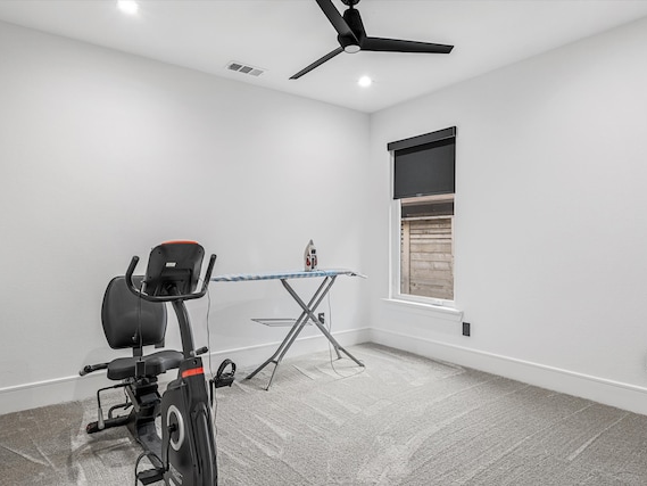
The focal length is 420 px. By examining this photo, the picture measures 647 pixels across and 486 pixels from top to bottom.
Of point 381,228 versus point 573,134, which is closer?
point 573,134

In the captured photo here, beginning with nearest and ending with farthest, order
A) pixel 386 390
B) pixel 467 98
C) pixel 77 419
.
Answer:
pixel 77 419 < pixel 386 390 < pixel 467 98

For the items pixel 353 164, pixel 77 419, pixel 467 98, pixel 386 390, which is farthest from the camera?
pixel 353 164

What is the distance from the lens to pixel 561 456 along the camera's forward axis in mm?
2212

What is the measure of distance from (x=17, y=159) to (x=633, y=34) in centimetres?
418

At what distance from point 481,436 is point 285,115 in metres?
3.17

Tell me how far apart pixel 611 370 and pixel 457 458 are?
4.80 feet

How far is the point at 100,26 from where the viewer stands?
113 inches

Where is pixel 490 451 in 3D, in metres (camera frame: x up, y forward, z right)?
(-1.12, 2.28, 0.90)

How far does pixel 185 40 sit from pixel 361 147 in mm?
2199

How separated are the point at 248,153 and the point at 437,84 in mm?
1847

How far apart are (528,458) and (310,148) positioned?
10.4 ft

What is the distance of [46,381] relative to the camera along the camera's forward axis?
2.92 m

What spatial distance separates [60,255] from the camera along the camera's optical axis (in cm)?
299

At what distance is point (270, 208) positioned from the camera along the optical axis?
4010 millimetres

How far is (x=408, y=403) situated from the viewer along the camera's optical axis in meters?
2.95

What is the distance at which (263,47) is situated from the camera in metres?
3.19

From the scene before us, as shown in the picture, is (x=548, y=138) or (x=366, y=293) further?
(x=366, y=293)

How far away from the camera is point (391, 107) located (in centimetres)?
451

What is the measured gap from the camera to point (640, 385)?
2.76 meters

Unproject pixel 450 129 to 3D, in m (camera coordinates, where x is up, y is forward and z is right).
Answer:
(1.05, 3.91, 1.18)

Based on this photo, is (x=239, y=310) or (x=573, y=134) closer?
(x=573, y=134)

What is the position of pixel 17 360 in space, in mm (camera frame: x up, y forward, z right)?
(-782, 2834, -2042)
